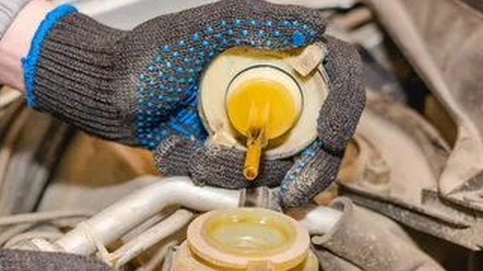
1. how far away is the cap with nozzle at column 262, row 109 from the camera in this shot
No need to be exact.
Approx. 691 mm
